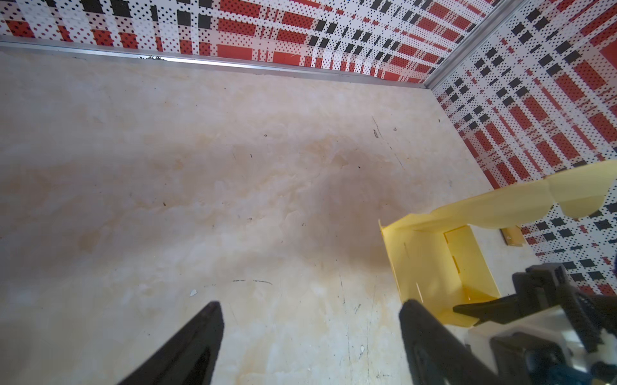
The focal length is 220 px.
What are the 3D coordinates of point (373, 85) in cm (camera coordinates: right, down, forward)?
(16.0, -26.1, 58.1)

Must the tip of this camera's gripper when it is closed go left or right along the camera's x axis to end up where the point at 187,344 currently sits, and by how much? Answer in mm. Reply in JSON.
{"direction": "left", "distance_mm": 39}

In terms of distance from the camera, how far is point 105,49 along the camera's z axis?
0.320 m

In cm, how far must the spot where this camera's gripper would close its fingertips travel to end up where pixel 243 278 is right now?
19.4

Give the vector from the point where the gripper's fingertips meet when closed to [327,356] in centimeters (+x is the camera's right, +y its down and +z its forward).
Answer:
(1.9, 14.0, 17.3)

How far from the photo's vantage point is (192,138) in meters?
0.307

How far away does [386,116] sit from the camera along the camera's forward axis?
0.547 meters

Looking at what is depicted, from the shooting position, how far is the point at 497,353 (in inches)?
5.98

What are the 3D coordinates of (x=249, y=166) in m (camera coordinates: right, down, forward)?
(-0.095, -0.034, 0.327)

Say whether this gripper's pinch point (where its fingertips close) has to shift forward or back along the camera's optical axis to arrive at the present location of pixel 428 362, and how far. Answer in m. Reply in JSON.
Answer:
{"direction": "back", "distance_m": 0.018}

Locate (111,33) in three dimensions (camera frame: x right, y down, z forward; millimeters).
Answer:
(-301, -219, 325)

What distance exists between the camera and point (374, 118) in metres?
0.521

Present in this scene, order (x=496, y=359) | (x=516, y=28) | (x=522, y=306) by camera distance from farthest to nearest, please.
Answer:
(x=516, y=28)
(x=522, y=306)
(x=496, y=359)

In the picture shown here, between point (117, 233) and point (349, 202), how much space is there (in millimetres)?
311

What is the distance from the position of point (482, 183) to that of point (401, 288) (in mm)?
549

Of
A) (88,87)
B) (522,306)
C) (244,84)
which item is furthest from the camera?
(244,84)

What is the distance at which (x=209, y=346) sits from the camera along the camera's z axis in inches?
3.27

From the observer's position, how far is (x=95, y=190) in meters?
0.235

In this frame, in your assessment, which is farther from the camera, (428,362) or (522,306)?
(522,306)

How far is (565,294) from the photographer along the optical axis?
0.187 m

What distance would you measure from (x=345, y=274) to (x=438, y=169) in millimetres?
392

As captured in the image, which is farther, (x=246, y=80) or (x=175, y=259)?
(x=246, y=80)

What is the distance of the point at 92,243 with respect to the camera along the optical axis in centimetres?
21.7

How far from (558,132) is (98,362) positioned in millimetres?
946

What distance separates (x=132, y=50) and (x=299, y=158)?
0.303m

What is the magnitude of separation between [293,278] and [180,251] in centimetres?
13.9

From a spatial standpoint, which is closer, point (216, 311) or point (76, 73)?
point (216, 311)
